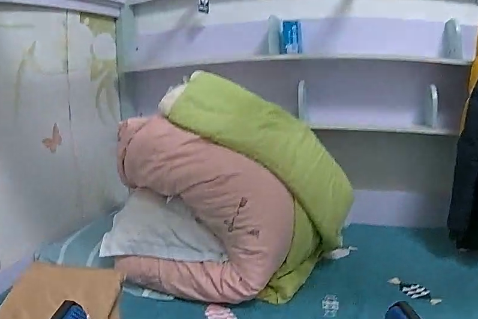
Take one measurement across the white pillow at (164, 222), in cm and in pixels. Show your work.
True span ≈ 16.4 cm
Opposite edges: (163, 258), (166, 198)
Apparent span = √((166 - 163)² + (258 - 198)²) = 60 px
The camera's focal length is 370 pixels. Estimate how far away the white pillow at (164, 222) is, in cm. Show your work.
Distance = focal length × true span / apparent span = 370 × 16.4 / 60 = 101.1 cm
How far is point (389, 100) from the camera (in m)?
1.186
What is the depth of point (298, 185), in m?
0.945
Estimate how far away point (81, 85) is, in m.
1.226
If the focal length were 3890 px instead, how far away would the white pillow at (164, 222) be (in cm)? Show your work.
Distance = focal length × true span / apparent span = 3890 × 16.4 / 60 = 1063.3 cm
